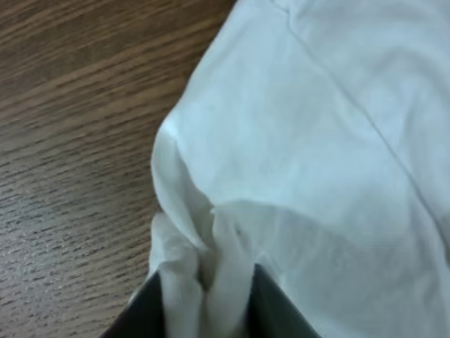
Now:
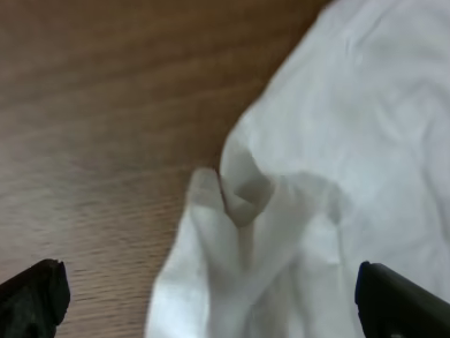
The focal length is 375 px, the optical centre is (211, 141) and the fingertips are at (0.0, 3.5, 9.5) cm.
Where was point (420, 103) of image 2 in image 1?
[396, 84]
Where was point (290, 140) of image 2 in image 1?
[224, 152]
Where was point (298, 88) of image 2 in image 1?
[229, 81]
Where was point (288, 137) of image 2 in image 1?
[222, 151]
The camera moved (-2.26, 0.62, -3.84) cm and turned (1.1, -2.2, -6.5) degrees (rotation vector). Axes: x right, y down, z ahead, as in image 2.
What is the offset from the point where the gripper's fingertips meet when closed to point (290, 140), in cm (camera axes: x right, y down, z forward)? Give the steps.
Same point in image 1: (224, 152)
Lens distortion: small
Corrected for the turn = (224, 152) rotated by (-1.1, 2.2, 6.5) degrees = (237, 161)
Disparity in x = 237 - 290 = -53 px
Pixels from centre = 237 - 211 = 26 px
Depth = (focal length · move right - pixels from centre · move ahead) / disparity = (375 · (-2.26) - 26 · (-3.84)) / (-53) = (-847.5 - (-99.84)) / (-53) = -747.66 / (-53) = 14.1 cm
Right of the camera = (x - centre x) · depth / focal length = (290 - 211) · 14.1 / 375 = 3.0 cm
Down from the camera = (y - centre y) · depth / focal length = (140 - 141) · 14.1 / 375 = 0.0 cm
From the fingertips = (right, down, depth) - fingertips = (3.0, 0.0, 14.1) - (0.0, 3.5, 9.5) = (3.0, -3.5, 4.6) cm
Would closing now pinch that exact spot? no
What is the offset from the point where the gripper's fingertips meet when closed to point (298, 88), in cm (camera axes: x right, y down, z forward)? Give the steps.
Same point in image 1: (229, 81)
Lens distortion: small
Corrected for the turn = (229, 81) rotated by (-1.1, 2.2, 6.5) degrees = (250, 91)
Disparity in x = 250 - 298 = -48 px
Pixels from centre = 250 - 211 = 39 px
Depth = (focal length · move right - pixels from centre · move ahead) / disparity = (375 · (-2.26) - 39 · (-3.84)) / (-48) = (-847.5 - (-149.76)) / (-48) = -697.74 / (-48) = 14.5 cm
Right of the camera = (x - centre x) · depth / focal length = (298 - 211) · 14.5 / 375 = 3.4 cm
Down from the camera = (y - centre y) · depth / focal length = (88 - 141) · 14.5 / 375 = -2.0 cm
From the fingertips = (right, down, depth) - fingertips = (3.4, -2.0, 14.5) - (0.0, 3.5, 9.5) = (3.4, -5.5, 5.0) cm
Would closing now pinch that exact spot? no
